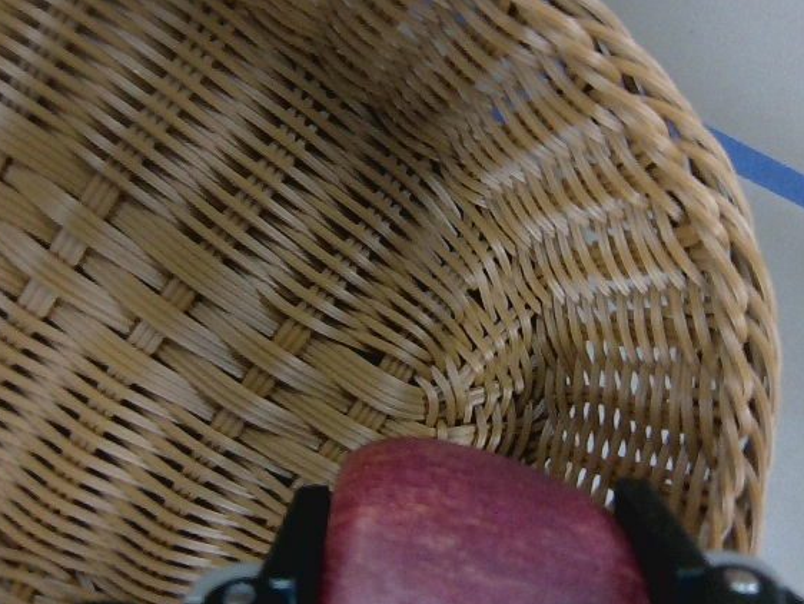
[INFO] range to the red blocky apple from gripper tips (centimeters): 3
